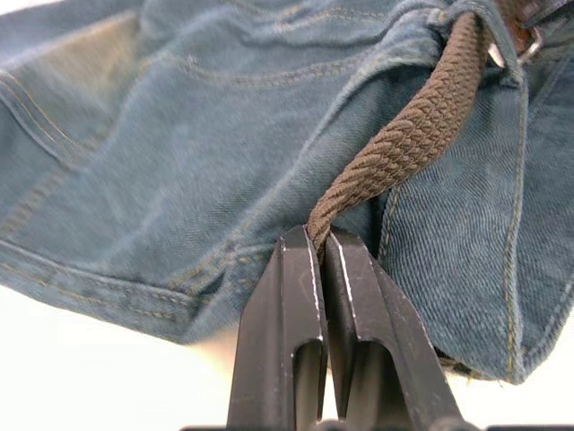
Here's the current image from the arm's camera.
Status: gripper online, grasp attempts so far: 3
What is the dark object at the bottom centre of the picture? It's the pair of gripper jaws.
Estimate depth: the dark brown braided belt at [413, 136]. 3.8 inches
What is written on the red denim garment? The denim is blue, not red, and no writing can be seen on it.
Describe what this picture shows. A gripper is pinching a brown braided belt that runs through a pair of blue denim shorts or similar garment lying on a white surface.
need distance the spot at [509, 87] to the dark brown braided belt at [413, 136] 2.1 inches
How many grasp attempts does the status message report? 3 attempts
